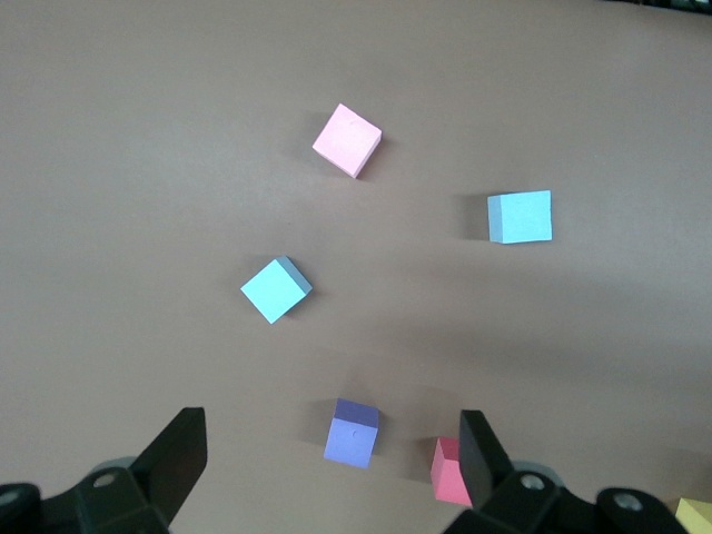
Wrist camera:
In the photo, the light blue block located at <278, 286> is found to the left of the gripper.
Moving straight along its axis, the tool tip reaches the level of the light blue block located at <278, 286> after 0.382m.
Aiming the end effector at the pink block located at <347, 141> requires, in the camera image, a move up.
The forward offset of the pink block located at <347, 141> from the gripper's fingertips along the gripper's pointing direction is 0.373m.
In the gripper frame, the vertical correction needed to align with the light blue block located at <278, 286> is 0.010m up.
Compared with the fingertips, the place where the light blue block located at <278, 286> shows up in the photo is higher.
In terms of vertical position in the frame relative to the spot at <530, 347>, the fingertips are further down.
